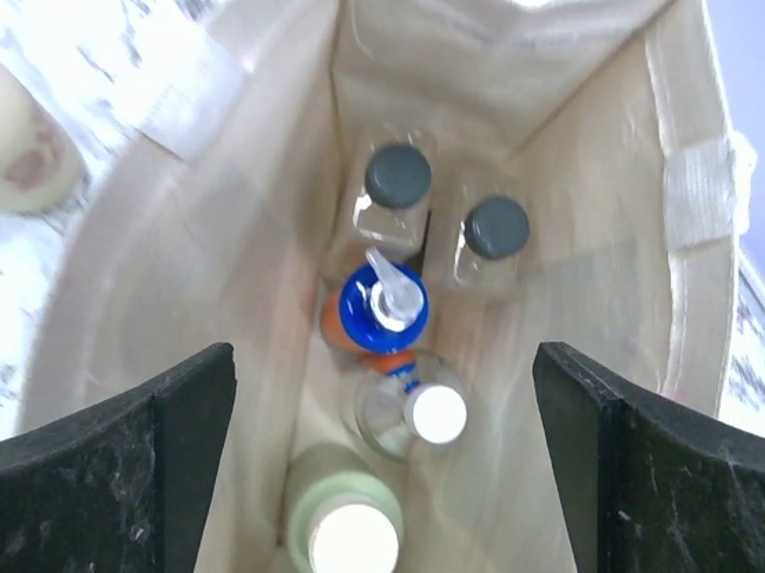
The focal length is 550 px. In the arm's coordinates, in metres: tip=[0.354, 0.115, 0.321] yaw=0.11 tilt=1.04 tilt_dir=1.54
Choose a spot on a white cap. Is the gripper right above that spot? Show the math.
White cap: pixel (433, 407)
Going straight down, the gripper lands at: (305, 361)
Offset right in the image ≈ 0.057 m
Offset up in the image ≈ -0.026 m
Image right, in the arm's axes = (cos(yaw), sin(yaw)) = (cos(0.11), sin(0.11)) = (0.994, 0.110)
Image up, in the arm's axes = (-sin(yaw), cos(yaw)) = (-0.110, 0.994)
Move = offset right × image right + offset up × image up = 0.057 × (0.994, 0.110) + (-0.026) × (-0.110, 0.994) = (0.060, -0.020) m
Target = tip + move = (0.354, 0.115) + (0.060, -0.020) = (0.414, 0.095) m
Length of the move = √(0.060² + (-0.020)²) = 0.063 m
Lined up (within 0.02 m)? 0.063 ≥ 0.02, so no
